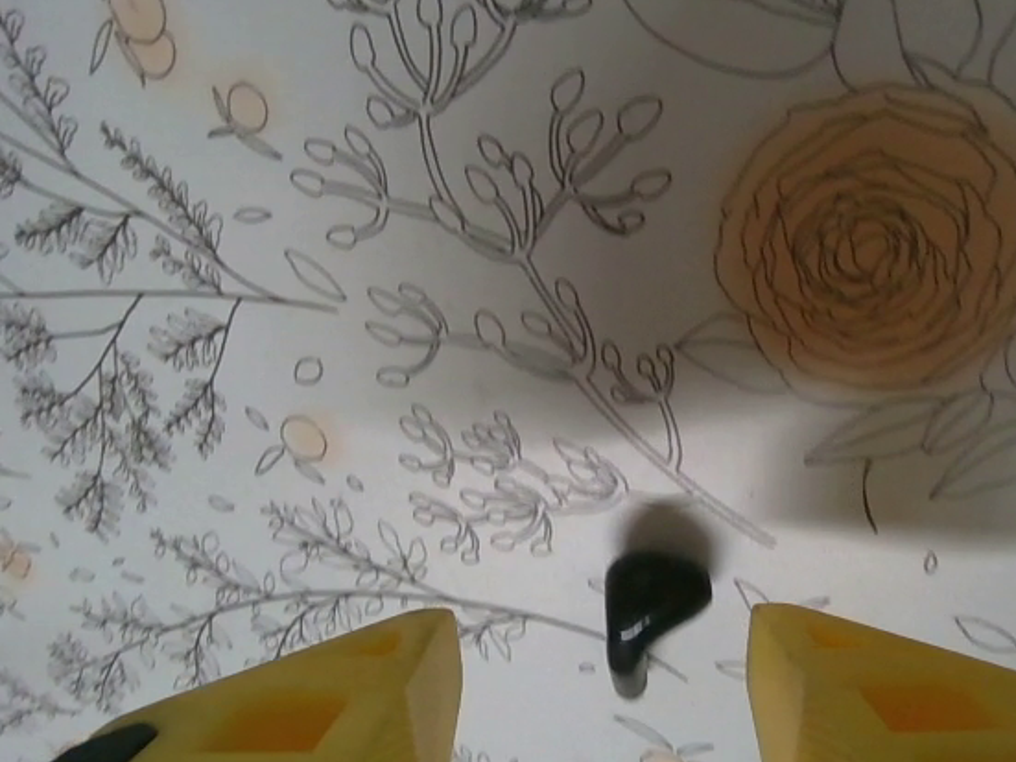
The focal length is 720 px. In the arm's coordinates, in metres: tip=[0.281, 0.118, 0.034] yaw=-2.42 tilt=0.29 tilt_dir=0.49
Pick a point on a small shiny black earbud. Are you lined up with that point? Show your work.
Small shiny black earbud: at (657, 591)
Going straight down, the gripper lands at: (644, 535)
Offset right in the image ~ 0.003 m
Offset up in the image ~ -0.007 m
Image right, in the arm's axes = (cos(yaw), sin(yaw)) = (cos(-2.42), sin(-2.42)) = (-0.751, -0.661)
Image up, in the arm's axes = (-sin(yaw), cos(yaw)) = (0.661, -0.751)
Move = offset right * image right + offset up * image up = 0.003 * (-0.751, -0.661) + (-0.007) * (0.661, -0.751) = (-0.007, 0.003) m
Target = tip + move = (0.281, 0.118) + (-0.007, 0.003) = (0.274, 0.121) m
Distance to move = sqrt((-0.007)**2 + 0.003**2) = 0.008 m
Lined up (within 0.02 m)? 0.008 < 0.02, so yes
